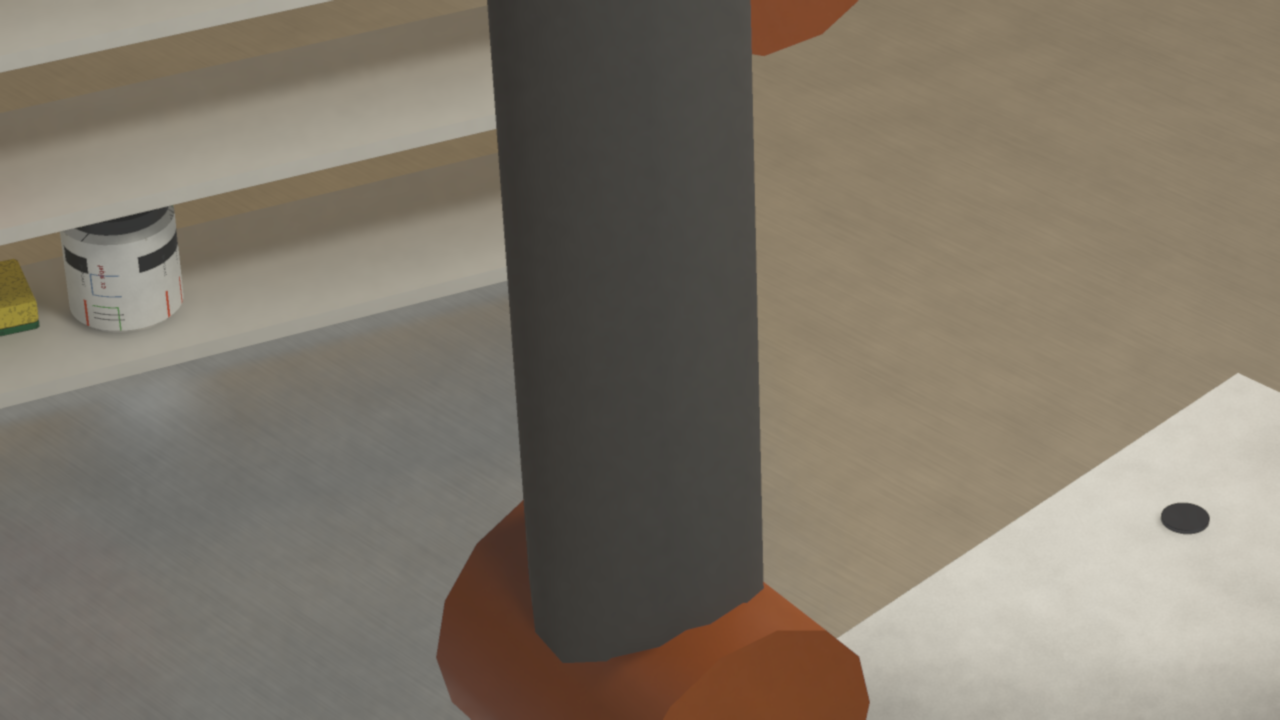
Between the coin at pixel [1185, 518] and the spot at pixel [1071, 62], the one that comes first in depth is the coin at pixel [1185, 518].
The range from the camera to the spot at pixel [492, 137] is 285 centimetres.
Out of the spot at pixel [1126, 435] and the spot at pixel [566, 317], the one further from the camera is the spot at pixel [1126, 435].
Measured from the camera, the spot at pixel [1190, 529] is 124 centimetres away.
